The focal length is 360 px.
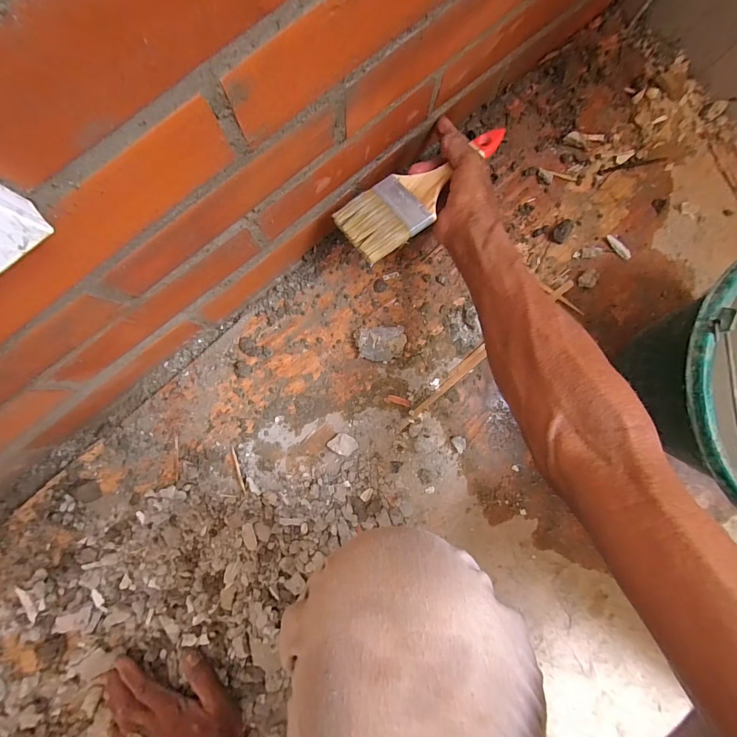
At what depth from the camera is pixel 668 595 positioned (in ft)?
0.56

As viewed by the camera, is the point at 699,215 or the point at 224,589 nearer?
the point at 224,589

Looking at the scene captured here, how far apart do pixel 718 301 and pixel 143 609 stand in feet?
2.22

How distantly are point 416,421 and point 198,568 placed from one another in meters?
0.33

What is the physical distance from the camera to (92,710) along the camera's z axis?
0.43 meters

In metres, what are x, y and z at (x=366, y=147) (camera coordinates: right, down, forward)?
(-0.002, -0.234, 0.382)

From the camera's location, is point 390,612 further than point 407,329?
No

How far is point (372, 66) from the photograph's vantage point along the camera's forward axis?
28.0 cm

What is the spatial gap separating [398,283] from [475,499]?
300mm

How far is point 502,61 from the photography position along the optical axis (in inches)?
16.99

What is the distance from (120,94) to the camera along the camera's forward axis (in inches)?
7.03

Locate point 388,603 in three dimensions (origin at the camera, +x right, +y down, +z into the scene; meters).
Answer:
(0.009, 0.106, 0.163)

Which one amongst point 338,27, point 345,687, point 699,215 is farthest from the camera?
point 699,215

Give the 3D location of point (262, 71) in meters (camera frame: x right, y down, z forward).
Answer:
(-0.065, -0.181, 0.220)

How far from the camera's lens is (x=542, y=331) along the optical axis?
11.36 inches

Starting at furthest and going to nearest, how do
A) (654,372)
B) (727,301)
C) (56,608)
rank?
(56,608) > (654,372) > (727,301)

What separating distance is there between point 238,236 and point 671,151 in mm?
582

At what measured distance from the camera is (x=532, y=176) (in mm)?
487

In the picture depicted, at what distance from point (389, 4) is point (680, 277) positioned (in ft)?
1.59

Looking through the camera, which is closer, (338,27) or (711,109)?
(338,27)

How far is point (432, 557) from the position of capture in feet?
0.59

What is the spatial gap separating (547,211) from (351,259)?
27.3 centimetres

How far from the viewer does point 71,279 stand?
0.25 meters
